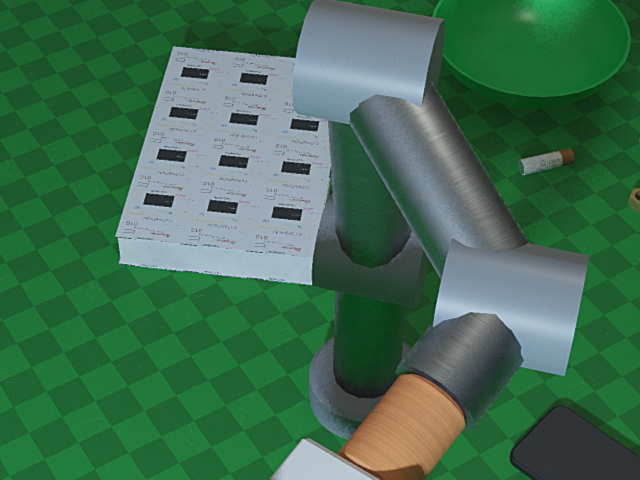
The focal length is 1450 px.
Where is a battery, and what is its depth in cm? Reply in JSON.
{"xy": [546, 161], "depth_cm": 130.9}
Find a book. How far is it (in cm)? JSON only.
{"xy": [228, 172], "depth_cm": 126.2}
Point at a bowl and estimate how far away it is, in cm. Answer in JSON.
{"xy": [533, 48], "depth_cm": 142.8}
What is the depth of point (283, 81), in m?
1.343
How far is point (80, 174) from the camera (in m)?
1.307
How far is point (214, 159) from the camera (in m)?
1.273
